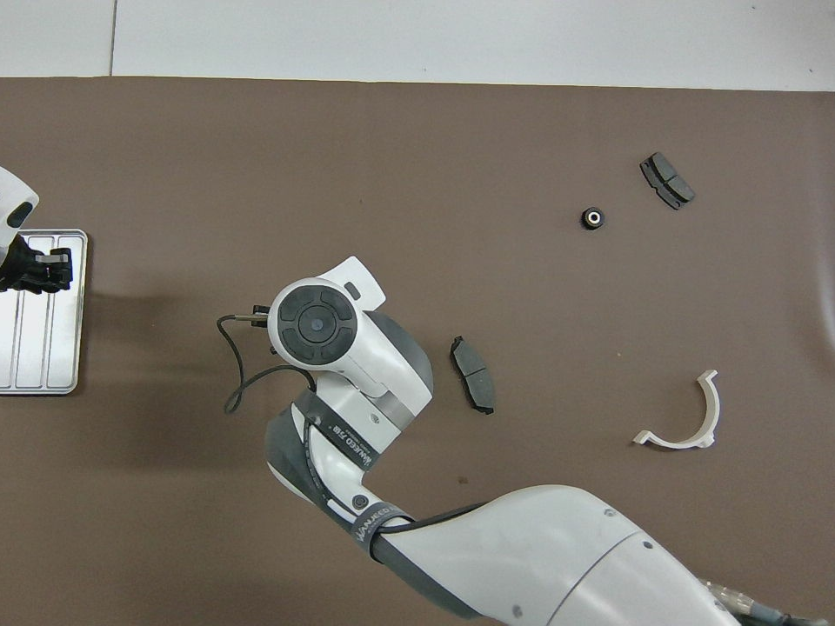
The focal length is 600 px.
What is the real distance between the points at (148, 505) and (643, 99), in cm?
96.2
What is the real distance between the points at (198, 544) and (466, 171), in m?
0.670
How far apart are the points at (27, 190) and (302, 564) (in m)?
0.586
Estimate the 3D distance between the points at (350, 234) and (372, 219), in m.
0.040
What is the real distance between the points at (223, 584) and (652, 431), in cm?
64.2
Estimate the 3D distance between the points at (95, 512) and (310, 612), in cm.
32.9
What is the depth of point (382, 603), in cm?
82.4
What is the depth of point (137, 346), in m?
0.866
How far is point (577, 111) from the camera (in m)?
0.927
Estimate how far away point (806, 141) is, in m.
0.924
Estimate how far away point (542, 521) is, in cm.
41.4
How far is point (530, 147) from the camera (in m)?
0.922
